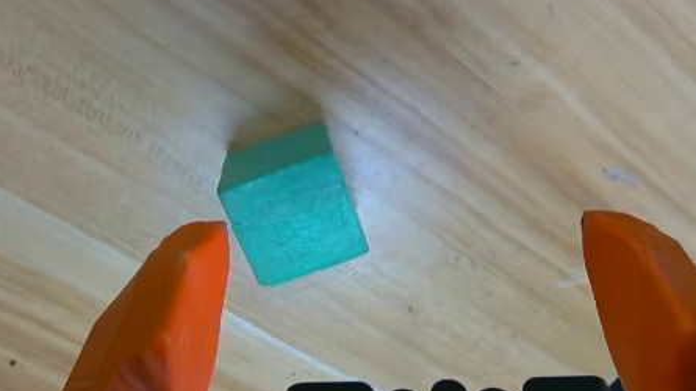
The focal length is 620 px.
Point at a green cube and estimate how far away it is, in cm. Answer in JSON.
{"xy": [282, 188], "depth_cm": 20.1}
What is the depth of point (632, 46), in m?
0.241
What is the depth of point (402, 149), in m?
0.245
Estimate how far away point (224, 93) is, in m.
0.227
